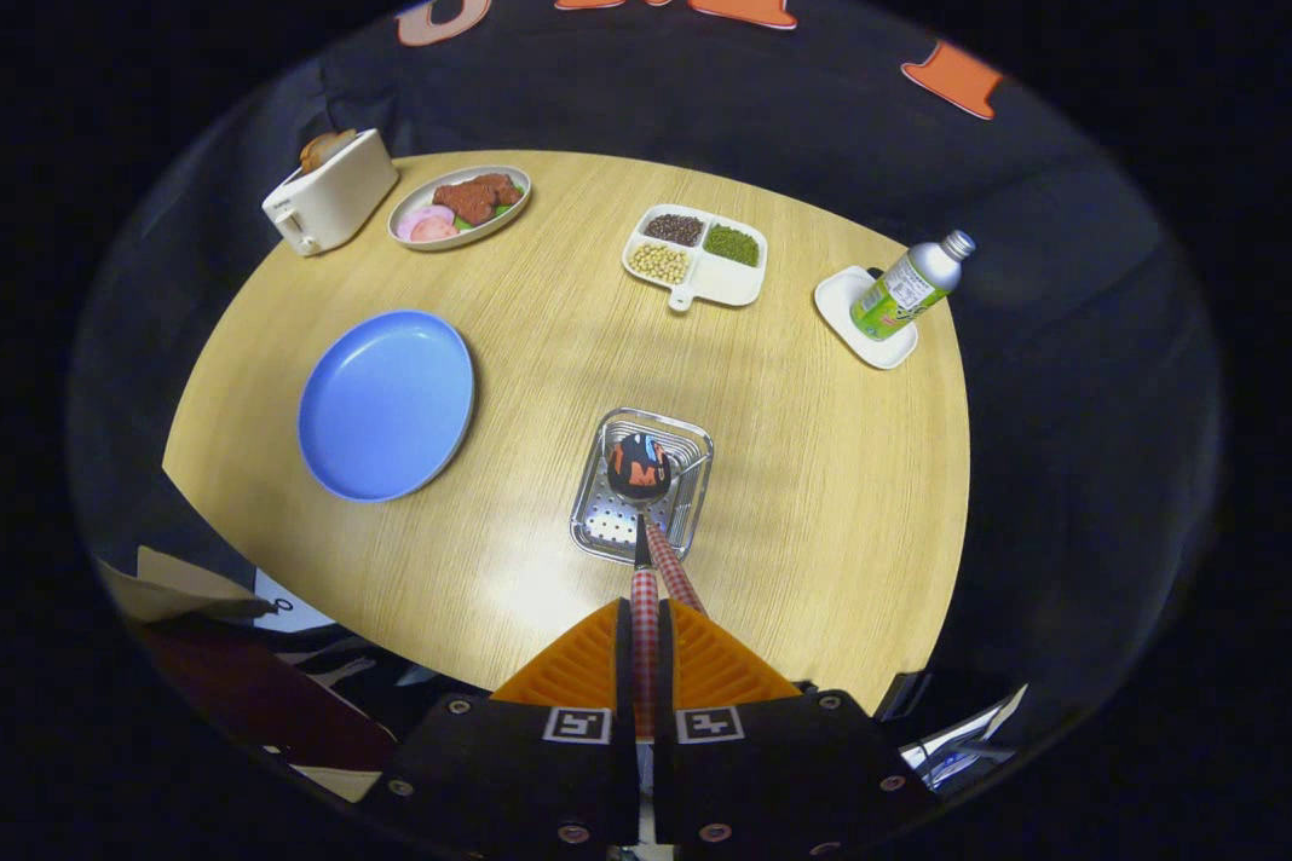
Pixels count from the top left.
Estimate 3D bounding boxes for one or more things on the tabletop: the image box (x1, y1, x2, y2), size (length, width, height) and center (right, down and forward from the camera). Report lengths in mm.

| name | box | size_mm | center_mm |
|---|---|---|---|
| blue plate | [299, 311, 474, 502] | [215, 210, 20] | [-264, -37, 321] |

